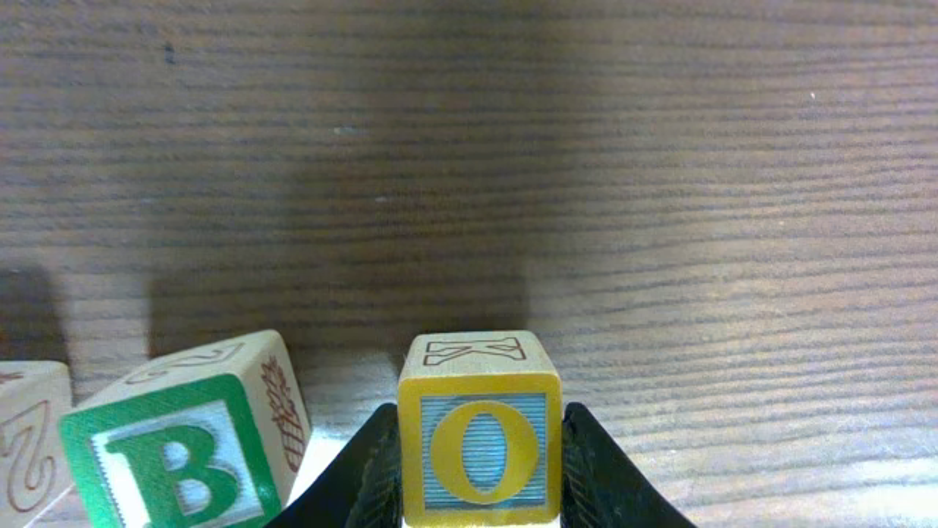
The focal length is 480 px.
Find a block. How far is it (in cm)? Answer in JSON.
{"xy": [479, 380], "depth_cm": 8.2}
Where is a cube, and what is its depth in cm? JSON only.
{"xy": [34, 380], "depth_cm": 9.4}
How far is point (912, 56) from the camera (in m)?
0.128
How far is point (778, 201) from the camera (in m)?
0.127
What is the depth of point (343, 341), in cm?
11.2
